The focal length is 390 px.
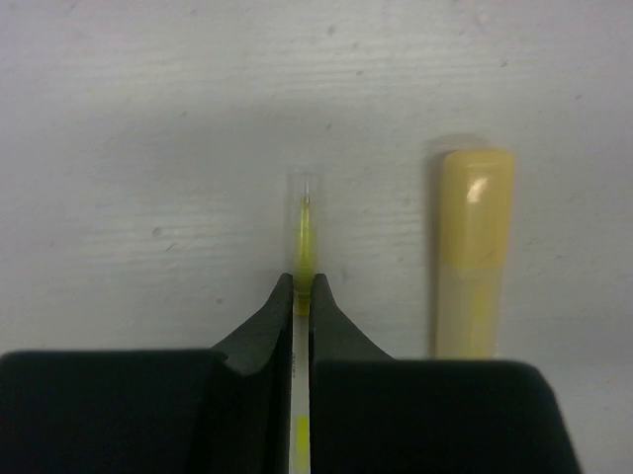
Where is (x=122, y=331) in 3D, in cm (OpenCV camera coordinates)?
(-8.0, 3.6, 15.2)

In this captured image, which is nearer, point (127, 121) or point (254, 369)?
point (254, 369)

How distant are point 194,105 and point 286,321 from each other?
0.080m

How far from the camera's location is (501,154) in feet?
0.422

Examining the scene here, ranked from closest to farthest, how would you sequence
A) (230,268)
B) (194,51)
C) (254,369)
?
(254,369) → (194,51) → (230,268)

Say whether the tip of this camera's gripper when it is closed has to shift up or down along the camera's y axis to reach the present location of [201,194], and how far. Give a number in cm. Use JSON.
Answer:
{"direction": "up", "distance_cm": 4.1}

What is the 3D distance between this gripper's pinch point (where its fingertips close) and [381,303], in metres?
0.033

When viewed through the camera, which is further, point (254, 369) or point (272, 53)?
point (272, 53)

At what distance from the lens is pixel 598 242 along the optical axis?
156 millimetres

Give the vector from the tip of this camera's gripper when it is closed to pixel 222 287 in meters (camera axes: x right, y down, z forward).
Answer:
(-0.031, -0.006, 0.001)

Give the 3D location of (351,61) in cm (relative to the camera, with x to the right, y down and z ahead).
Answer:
(1.0, -6.0, 12.9)

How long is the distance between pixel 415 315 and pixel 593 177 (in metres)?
0.087

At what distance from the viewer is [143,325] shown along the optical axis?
0.499 ft

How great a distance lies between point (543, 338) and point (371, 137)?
117mm

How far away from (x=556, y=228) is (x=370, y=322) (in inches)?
3.28

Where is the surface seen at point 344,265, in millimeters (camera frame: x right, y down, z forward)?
(8, 10, 150)

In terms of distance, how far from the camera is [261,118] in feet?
0.434

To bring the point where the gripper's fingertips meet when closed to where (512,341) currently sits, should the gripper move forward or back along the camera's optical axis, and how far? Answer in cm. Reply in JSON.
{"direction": "forward", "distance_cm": 1.9}

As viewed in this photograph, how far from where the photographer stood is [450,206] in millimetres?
133

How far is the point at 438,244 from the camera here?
0.150 meters

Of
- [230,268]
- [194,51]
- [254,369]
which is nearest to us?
[254,369]

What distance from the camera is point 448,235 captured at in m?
0.136

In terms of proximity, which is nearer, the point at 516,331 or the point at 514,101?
the point at 514,101

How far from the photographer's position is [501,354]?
0.552 ft

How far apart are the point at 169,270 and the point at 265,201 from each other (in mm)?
45

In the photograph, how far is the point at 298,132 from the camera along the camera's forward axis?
134 mm

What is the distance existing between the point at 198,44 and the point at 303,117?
0.133ft
